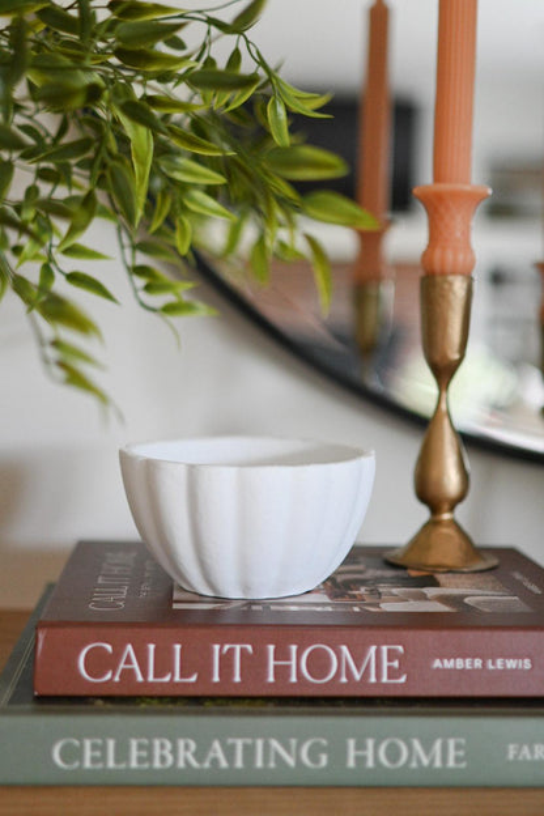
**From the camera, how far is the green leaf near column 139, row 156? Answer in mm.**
635 mm

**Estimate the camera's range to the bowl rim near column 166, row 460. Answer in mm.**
705 mm

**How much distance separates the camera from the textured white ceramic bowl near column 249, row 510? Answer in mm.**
680 mm

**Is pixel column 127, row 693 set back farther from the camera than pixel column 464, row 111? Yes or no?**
No

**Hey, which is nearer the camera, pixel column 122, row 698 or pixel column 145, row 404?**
Pixel column 122, row 698

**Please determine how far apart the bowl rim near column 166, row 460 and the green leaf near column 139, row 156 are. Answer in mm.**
158 mm

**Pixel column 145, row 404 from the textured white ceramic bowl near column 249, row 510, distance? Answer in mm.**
262 mm

